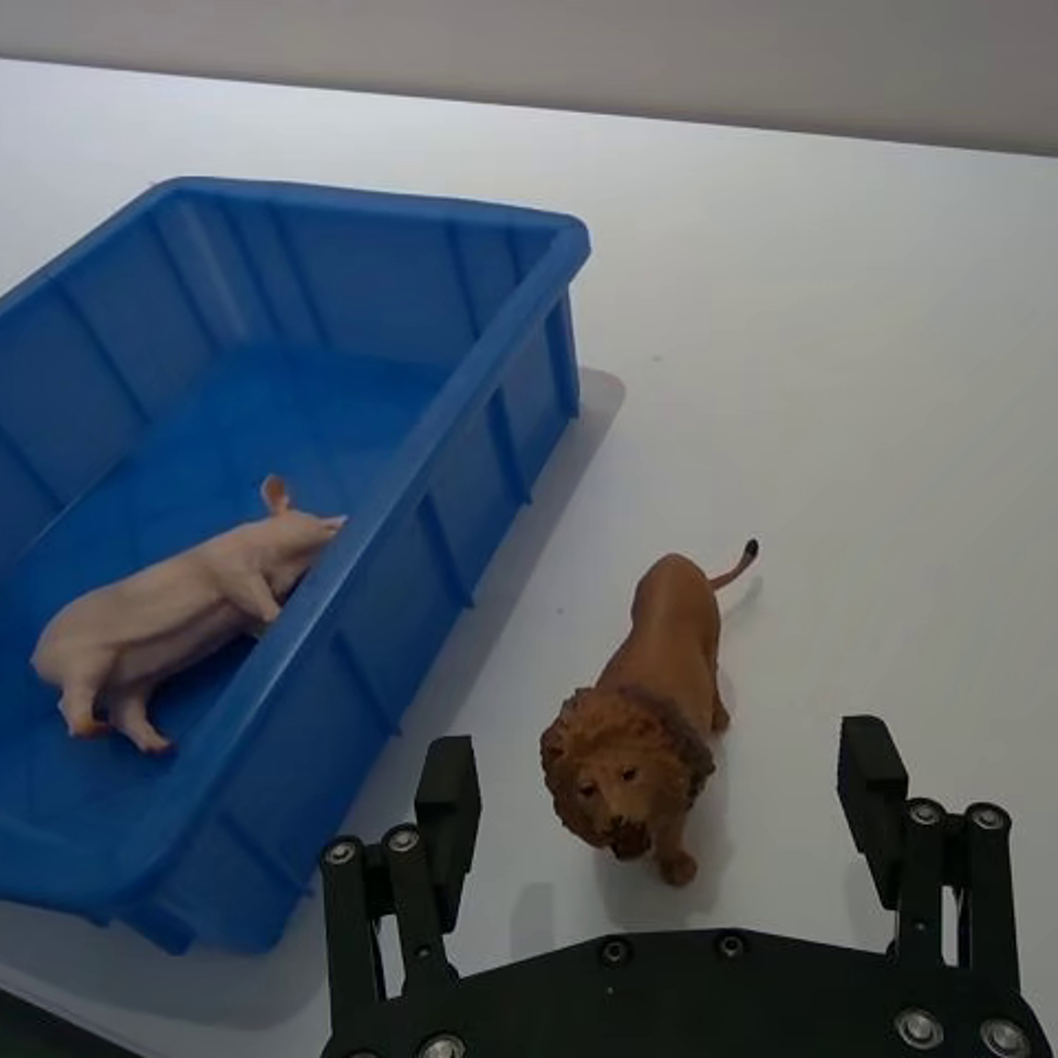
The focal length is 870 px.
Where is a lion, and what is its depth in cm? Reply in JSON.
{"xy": [646, 710], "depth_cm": 17.0}
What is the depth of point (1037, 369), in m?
0.333
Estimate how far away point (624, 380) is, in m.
0.345
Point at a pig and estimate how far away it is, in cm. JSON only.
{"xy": [168, 618], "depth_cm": 24.2}
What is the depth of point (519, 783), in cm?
23.2
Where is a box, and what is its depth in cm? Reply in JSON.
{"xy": [461, 474], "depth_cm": 24.9}
